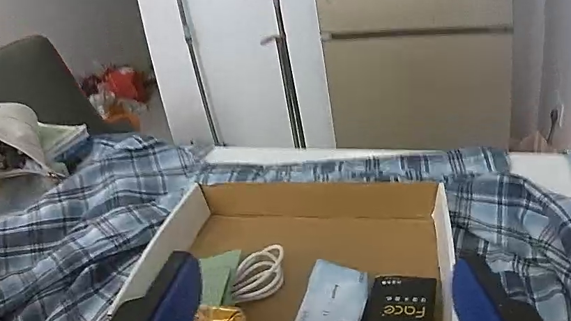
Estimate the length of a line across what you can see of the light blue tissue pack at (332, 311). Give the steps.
Actual size ~ 4.1 cm
Edge pixels: (301, 303), (360, 319)
Size in the image = sqrt((360 - 301)**2 + (319 - 303)**2) = 61 px
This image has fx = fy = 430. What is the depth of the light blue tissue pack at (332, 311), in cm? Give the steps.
Distance = focal length * actual size / size in the image = 430 * 4.1 / 61 = 28.9 cm
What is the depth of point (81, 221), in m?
0.414
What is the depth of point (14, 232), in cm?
36.5
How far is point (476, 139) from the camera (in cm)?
117.4
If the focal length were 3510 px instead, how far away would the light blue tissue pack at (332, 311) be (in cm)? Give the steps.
Distance = focal length * actual size / size in the image = 3510 * 4.1 / 61 = 235.9 cm
